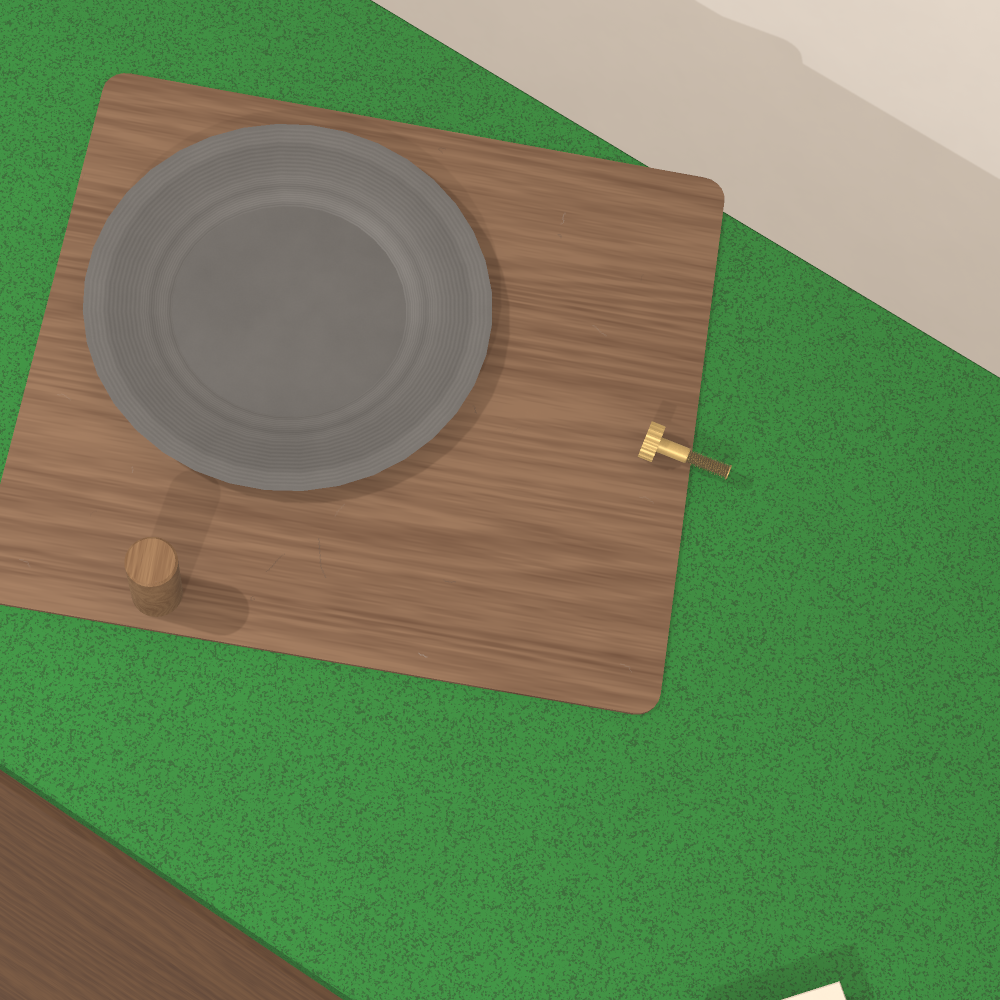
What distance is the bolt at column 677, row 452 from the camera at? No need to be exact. I'd estimate 4 ft.
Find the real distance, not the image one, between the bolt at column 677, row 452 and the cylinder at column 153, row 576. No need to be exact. I'd say 1 ft.
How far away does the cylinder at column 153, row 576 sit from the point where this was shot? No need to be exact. The depth is 4 ft.
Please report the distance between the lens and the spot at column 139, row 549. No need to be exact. The depth is 4 ft.
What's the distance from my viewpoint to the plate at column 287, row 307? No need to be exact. 4 ft or so.
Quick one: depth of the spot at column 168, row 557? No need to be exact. The camera is 4 ft from the spot at column 168, row 557.
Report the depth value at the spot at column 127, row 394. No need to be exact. That's 4 ft.
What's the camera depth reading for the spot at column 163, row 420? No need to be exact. Approximately 4 ft.
